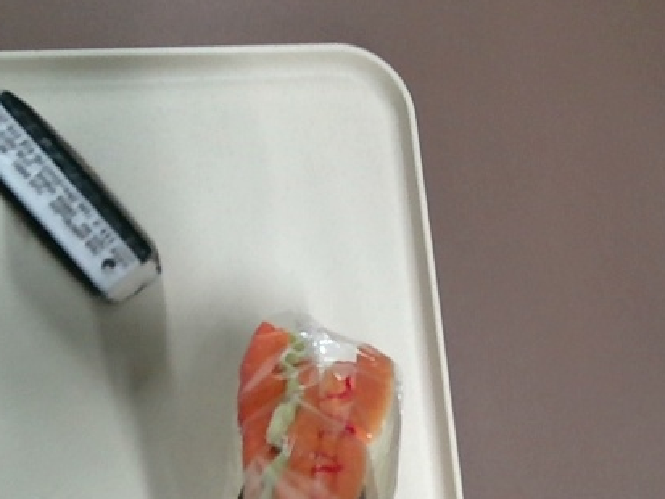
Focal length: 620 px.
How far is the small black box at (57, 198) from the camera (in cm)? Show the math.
Actual span ≈ 2.7 cm
Endpoints: (29, 224), (89, 171)
Span in pixels = sqrt((89 - 29)^2 + (224 - 171)^2) = 80 px
Depth = focal length * actual span / span in pixels = 620 * 2.7 / 80 = 20.9 cm
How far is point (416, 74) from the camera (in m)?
0.300
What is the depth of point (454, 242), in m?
0.301
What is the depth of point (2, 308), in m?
0.249
